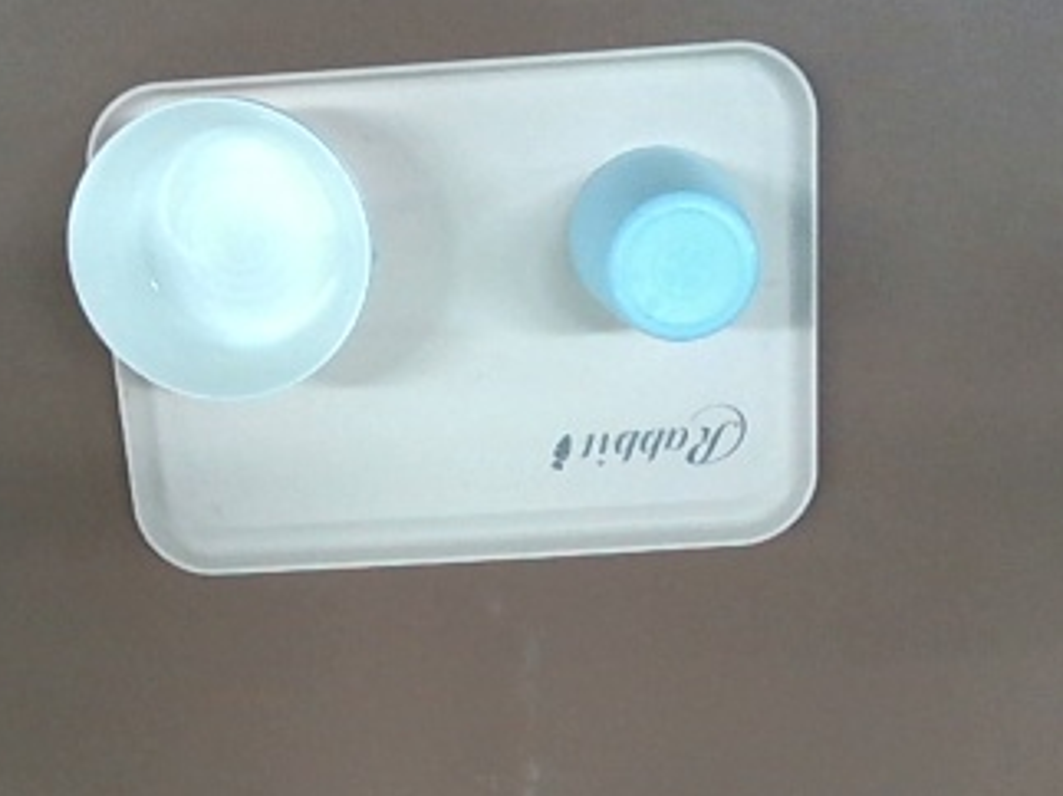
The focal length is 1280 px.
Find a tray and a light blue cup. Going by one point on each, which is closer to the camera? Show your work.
Tray: at (492, 419), depth ≈ 57.2 cm
Light blue cup: at (659, 228), depth ≈ 43.3 cm
Compare the depths: 43.3 < 57.2
Closer: light blue cup
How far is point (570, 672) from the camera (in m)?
0.60
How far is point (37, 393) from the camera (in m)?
0.57
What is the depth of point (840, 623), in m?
0.59
